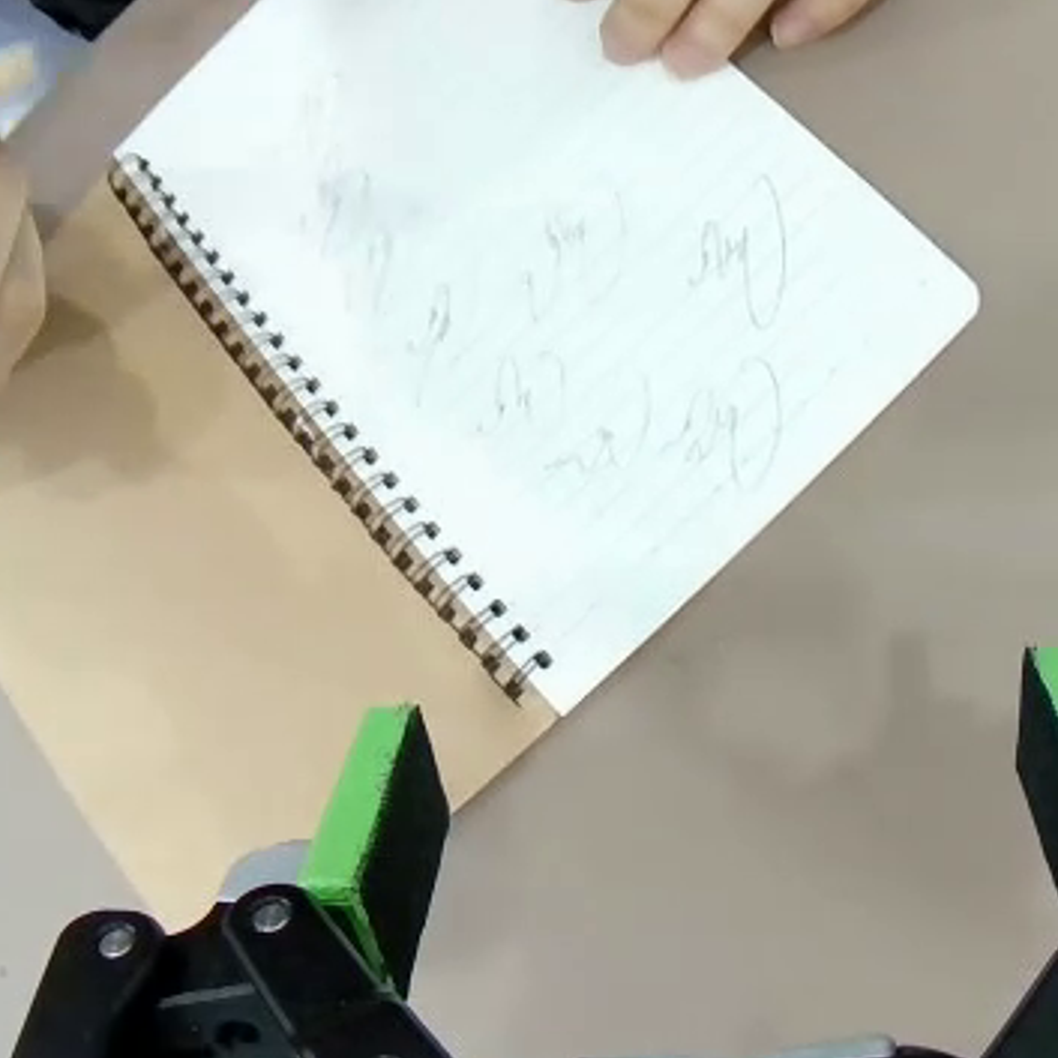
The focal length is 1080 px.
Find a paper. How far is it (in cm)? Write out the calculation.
Location: (594, 298)
Edge pixels: (351, 424), (690, 85)
Span in the image = sqrt((690 - 351)^2 + (424 - 85)^2) = 479 px
True span: about 12.2 cm
Distance from the camera = focal length * true span / span in the image = 1080 * 12.2 / 479 = 27.5 cm
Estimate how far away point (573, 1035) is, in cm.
24.0
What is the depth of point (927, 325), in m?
0.246
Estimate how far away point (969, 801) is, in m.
0.229
